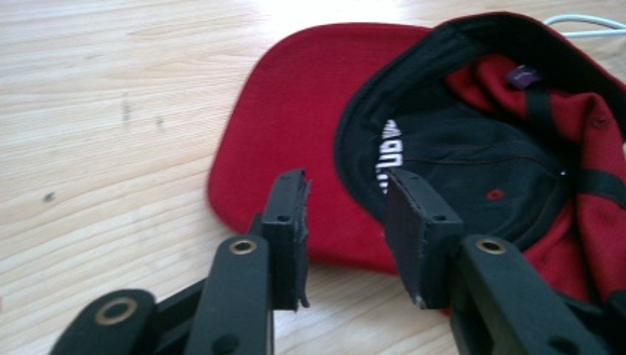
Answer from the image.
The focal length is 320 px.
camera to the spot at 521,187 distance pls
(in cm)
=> 18.6cm
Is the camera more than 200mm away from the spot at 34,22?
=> Yes
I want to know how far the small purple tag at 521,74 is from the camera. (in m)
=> 0.210m
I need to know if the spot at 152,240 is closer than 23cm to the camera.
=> Yes
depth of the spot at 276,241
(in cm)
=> 7.5cm
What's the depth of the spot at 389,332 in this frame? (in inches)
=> 5.9in
